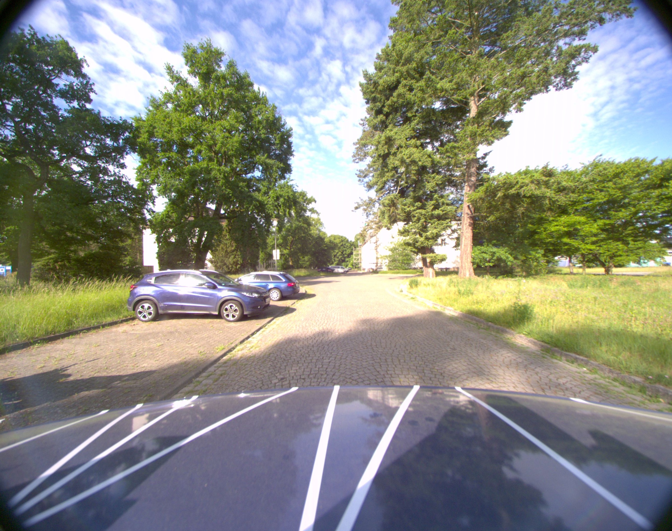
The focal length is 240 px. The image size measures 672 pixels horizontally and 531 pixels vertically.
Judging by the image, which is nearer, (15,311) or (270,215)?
(15,311)

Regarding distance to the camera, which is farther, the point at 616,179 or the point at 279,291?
the point at 616,179

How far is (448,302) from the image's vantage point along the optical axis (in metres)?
9.68

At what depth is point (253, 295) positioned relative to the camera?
7.42m

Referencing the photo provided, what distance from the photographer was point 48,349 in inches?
207

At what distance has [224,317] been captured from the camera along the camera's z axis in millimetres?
7043

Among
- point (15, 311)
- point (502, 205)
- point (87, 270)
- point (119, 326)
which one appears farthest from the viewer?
point (87, 270)

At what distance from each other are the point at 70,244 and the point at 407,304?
31.2m

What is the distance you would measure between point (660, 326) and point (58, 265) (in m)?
39.1

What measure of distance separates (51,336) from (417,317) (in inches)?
381

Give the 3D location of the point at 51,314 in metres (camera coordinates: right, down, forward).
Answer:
(-7.81, 1.27, 6.44)

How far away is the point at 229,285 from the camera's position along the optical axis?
838 cm

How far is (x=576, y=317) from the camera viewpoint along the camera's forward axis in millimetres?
6054

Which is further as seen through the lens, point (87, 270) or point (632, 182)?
point (87, 270)

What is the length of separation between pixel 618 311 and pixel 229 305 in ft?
35.4

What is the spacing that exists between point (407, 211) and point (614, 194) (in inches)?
676

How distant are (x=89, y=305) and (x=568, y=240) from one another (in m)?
38.7

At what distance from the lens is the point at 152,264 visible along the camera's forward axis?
54926 mm

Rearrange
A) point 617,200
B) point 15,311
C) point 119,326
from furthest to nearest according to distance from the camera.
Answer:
point 617,200 > point 119,326 > point 15,311

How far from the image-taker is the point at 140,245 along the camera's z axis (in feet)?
185

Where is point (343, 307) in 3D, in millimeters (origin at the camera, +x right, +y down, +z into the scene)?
(268, 1662, 9944)

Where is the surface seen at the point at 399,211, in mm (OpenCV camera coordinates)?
(5253, -4814, 19999)

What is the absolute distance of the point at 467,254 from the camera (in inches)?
722
